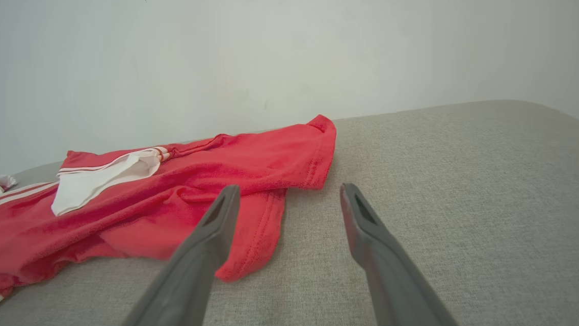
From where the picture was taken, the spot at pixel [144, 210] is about 22.9 centimeters away.
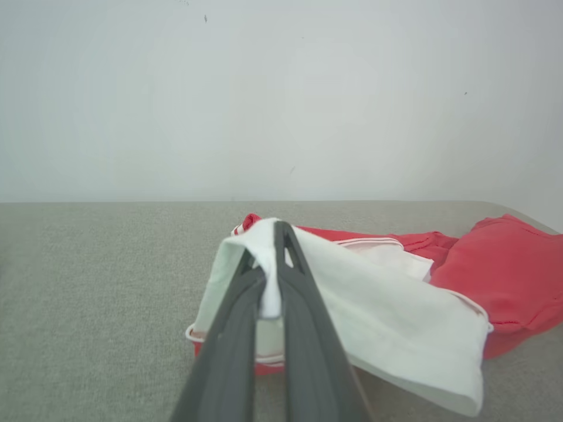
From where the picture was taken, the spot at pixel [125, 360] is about 18.2 centimeters away.
